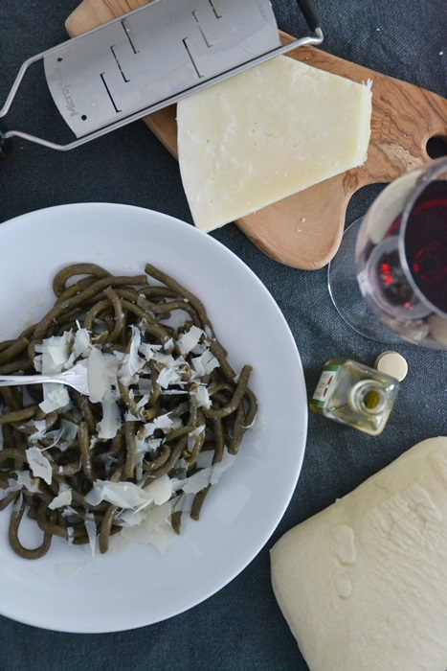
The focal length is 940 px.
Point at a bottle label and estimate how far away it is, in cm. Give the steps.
Pixel: (325, 384)
Endpoints: (317, 404), (334, 363)
Apparent size = √((334 − 317)² + (404 − 363)²) = 44 px
Real size ≈ 2.8 cm
Depth = focal length × real size ÷ apparent size = 940 × 2.8 ÷ 44 = 59.8 cm
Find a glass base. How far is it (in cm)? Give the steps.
Pixel: (353, 293)
Endpoints: (344, 233), (370, 339)
Apparent size = √((370 − 344)² + (339 − 233)²) = 109 px
Real size ≈ 7.0 cm
Depth = focal length × real size ÷ apparent size = 940 × 7.0 ÷ 109 = 60.4 cm
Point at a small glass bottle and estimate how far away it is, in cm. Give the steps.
Pixel: (355, 395)
Endpoints: (318, 382), (391, 407)
Apparent size = √((391 − 318)² + (407 − 382)²) = 77 px
Real size ≈ 4.7 cm
Depth = focal length × real size ÷ apparent size = 940 × 4.7 ÷ 77 = 57.4 cm
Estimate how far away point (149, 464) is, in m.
0.54
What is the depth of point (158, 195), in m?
0.59
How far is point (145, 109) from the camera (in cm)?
55.2
